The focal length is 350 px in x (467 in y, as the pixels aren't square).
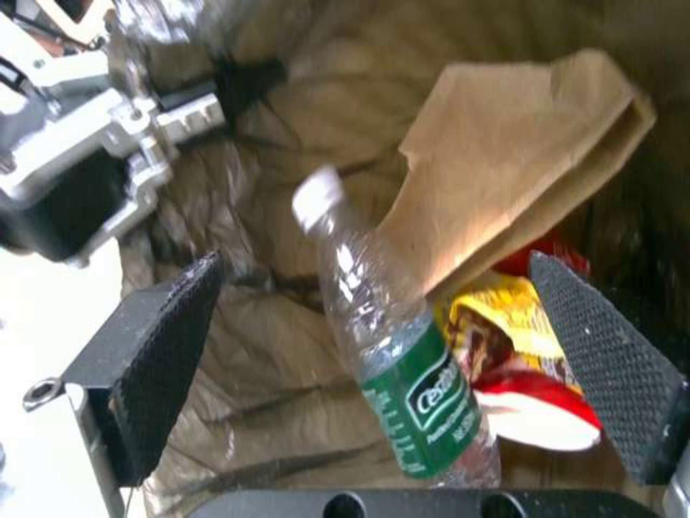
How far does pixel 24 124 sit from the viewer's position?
0.149 meters

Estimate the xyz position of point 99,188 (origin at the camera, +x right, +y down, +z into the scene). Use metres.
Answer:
(-0.122, -0.025, 0.169)

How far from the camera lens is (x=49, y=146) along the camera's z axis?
14.7cm

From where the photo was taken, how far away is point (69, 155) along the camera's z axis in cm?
15.0

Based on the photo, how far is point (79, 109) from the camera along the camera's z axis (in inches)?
6.07

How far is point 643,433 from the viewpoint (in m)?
0.077

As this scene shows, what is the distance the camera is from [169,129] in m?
0.172

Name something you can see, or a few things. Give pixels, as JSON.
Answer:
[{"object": "brown paper bag", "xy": [517, 165]}, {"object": "yellow packet", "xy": [497, 320]}, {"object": "green-labelled clear bottle", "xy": [402, 360]}]

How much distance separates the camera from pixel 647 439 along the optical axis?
2.96 inches

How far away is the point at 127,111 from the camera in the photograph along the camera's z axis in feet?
0.521

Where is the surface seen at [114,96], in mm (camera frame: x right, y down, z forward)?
(-107, -55, 158)
